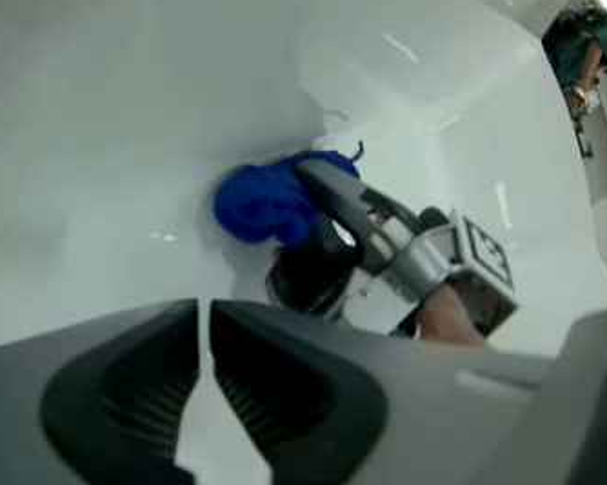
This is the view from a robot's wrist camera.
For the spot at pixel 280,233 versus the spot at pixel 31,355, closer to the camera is the spot at pixel 31,355.
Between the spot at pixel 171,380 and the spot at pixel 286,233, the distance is 6in.
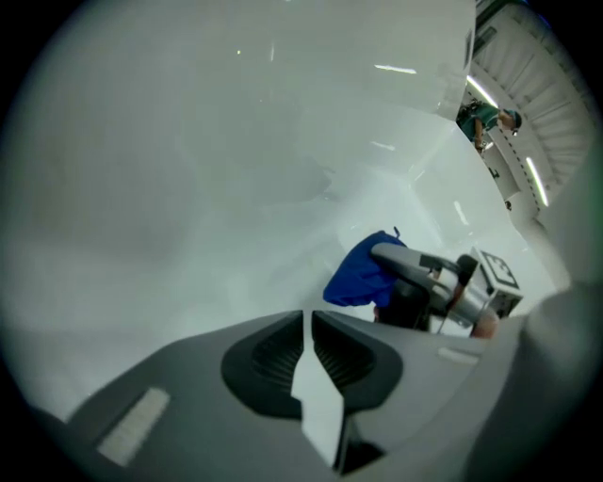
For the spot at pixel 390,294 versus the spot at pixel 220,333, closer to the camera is the spot at pixel 220,333.
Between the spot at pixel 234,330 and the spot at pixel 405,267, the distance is 6in.
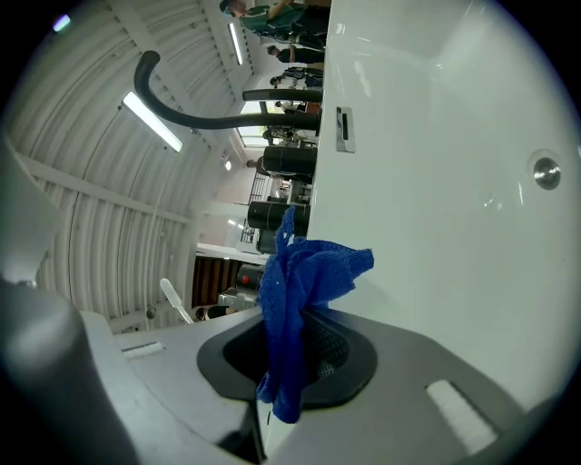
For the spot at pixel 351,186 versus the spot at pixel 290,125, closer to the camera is the spot at pixel 351,186.
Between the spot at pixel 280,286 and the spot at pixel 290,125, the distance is 11in.
